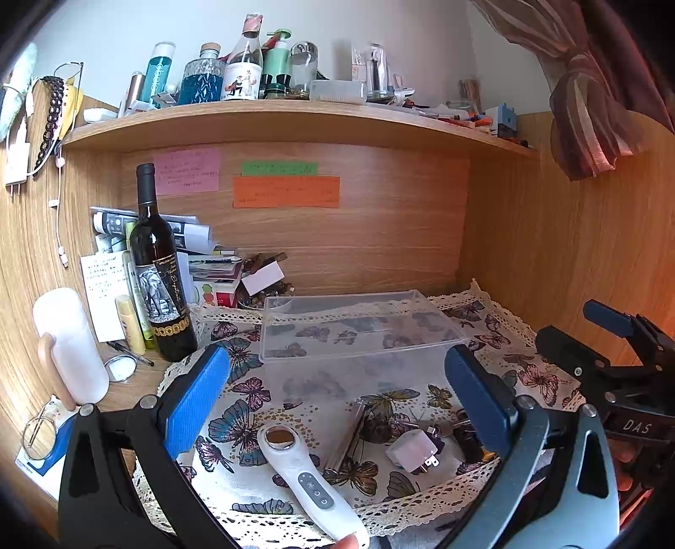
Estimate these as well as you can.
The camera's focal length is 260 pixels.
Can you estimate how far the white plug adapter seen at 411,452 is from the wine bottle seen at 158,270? 35.7 centimetres
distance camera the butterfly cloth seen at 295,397 27.7 centimetres
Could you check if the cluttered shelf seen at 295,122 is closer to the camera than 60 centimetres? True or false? True
